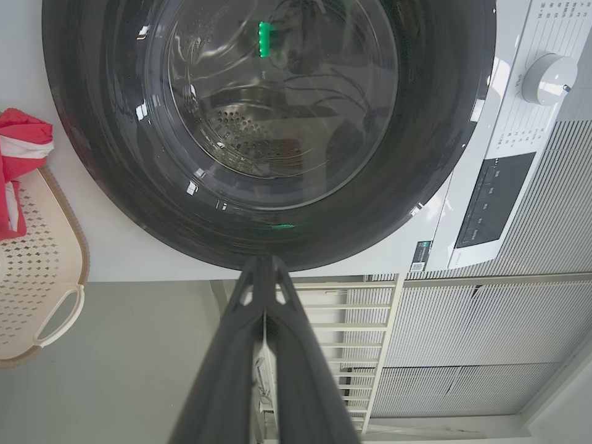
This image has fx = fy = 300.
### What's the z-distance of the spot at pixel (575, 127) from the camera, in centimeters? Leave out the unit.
141.9

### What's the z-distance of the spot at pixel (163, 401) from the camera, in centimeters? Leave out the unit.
100.1

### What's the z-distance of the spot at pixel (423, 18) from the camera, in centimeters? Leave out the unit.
32.8

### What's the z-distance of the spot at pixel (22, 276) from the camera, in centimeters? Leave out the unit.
44.0

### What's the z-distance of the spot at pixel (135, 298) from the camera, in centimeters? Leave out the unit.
88.0

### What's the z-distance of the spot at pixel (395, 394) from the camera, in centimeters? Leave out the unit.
262.0

